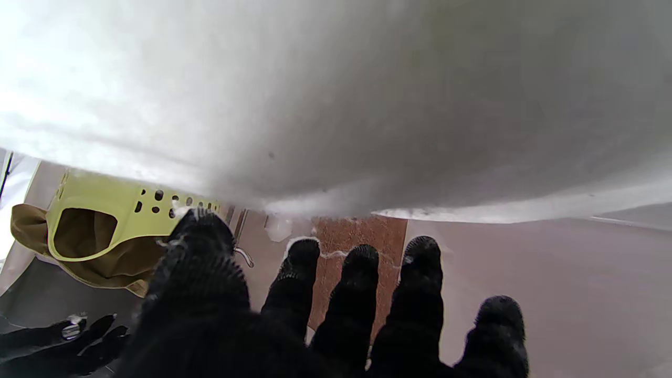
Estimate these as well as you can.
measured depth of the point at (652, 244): 34.1 cm.
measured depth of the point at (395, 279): 43.1 cm.
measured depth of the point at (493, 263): 39.3 cm.
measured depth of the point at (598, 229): 36.4 cm.
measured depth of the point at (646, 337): 32.6 cm.
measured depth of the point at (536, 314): 36.5 cm.
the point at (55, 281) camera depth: 72.6 cm.
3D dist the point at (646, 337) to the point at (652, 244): 10.9 cm.
